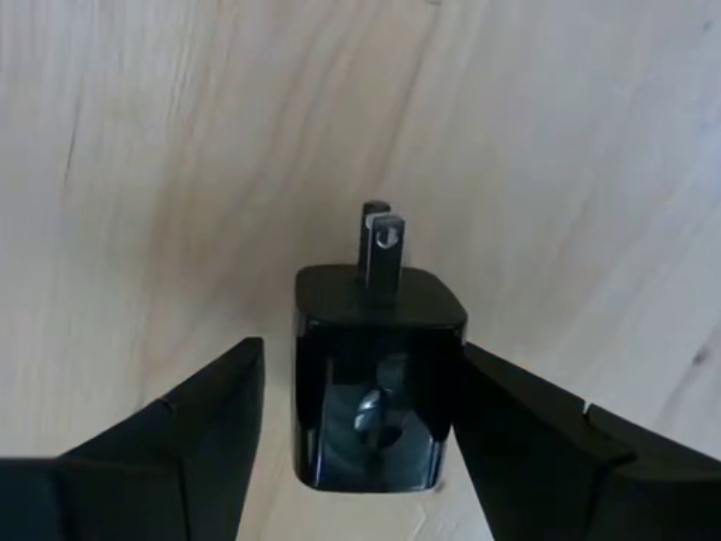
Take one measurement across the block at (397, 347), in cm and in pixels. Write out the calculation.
Actual size ~ 3.1 cm
Opposite edges: (296, 347), (461, 347)
Size in pixels = 461 - 296 = 165 px
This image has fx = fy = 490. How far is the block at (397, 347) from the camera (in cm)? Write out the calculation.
Depth = focal length * actual size / size in pixels = 490 * 3.1 / 165 = 9.2 cm
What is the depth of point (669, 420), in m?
0.14
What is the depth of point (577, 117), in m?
0.11
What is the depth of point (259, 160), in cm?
11.0
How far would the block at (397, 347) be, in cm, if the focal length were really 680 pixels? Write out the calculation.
Depth = focal length * actual size / size in pixels = 680 * 3.1 / 165 = 12.8 cm
